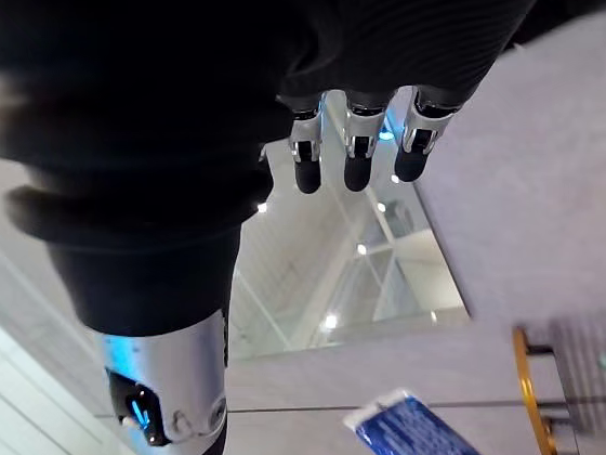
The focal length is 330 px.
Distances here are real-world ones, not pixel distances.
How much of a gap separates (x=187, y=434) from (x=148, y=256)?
0.143ft

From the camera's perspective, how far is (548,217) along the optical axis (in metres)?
0.42

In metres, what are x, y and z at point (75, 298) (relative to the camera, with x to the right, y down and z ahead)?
(-0.038, 0.012, 0.055)

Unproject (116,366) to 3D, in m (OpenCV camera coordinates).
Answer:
(-0.035, 0.026, 0.060)

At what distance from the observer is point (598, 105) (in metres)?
0.35

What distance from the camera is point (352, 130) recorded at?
157mm

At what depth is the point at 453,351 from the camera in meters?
0.59

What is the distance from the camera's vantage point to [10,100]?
0.04 metres

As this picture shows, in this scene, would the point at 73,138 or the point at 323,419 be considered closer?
the point at 73,138

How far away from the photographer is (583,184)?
390 mm

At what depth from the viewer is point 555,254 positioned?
43.7 centimetres

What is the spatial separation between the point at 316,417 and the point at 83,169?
3.207 ft

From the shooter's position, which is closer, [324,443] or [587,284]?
[587,284]

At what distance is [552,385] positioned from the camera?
0.53 m

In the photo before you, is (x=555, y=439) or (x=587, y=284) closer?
(x=587, y=284)

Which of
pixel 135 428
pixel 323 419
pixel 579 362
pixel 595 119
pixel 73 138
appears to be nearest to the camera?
pixel 73 138

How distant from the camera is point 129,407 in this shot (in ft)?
0.21

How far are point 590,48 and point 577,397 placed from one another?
540 mm

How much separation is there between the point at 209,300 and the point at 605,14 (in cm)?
45.6

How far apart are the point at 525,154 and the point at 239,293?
623 mm

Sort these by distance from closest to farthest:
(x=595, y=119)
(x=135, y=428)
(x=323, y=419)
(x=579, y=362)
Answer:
(x=135, y=428), (x=595, y=119), (x=579, y=362), (x=323, y=419)

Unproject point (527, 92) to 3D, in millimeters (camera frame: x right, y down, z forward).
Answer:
(252, -151, 373)

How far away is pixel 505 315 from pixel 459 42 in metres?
0.55
